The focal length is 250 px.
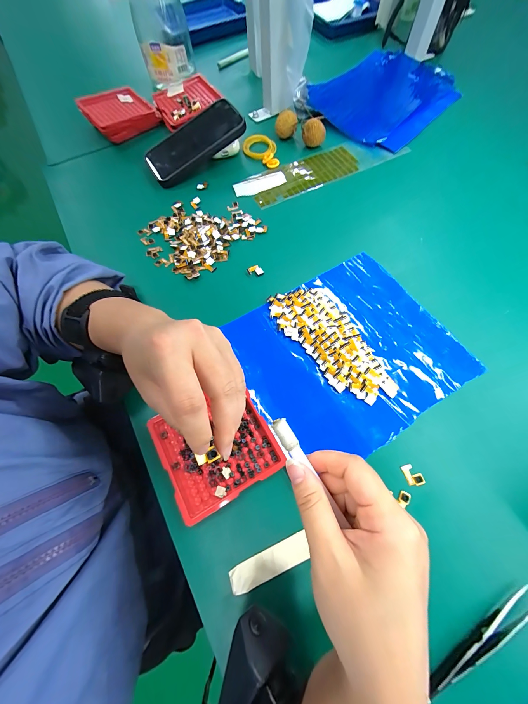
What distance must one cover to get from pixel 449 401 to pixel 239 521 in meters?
0.230

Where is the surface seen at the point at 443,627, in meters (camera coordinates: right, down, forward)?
(0.136, 0.208, 0.189)

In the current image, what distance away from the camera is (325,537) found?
13.7 centimetres

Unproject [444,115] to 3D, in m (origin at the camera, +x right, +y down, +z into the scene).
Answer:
(0.326, -0.427, 0.453)

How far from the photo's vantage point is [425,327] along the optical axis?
285 mm

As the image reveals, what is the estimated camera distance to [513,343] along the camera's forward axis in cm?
30.9

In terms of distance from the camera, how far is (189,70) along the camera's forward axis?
47.5 centimetres

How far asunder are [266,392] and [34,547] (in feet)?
0.673

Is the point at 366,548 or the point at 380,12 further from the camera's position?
the point at 380,12

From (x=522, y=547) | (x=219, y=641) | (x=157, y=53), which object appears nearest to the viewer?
(x=219, y=641)

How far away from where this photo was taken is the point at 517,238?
413 millimetres

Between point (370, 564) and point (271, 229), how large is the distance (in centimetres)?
36.2

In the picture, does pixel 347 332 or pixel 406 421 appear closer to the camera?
pixel 406 421

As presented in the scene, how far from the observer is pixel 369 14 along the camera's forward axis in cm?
58.2

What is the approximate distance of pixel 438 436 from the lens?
0.773 feet

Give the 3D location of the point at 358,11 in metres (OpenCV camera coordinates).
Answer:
(0.219, -0.788, 0.579)

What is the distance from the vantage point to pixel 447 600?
19.7 cm

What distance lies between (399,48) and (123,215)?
677 mm

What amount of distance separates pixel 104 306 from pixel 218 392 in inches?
5.73

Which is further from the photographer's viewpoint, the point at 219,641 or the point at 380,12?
the point at 380,12

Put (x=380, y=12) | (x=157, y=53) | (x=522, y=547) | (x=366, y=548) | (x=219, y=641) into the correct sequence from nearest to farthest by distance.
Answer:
(x=366, y=548) → (x=219, y=641) → (x=522, y=547) → (x=157, y=53) → (x=380, y=12)

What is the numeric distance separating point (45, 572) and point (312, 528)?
18.1 cm

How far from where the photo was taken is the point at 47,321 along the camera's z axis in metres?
0.224
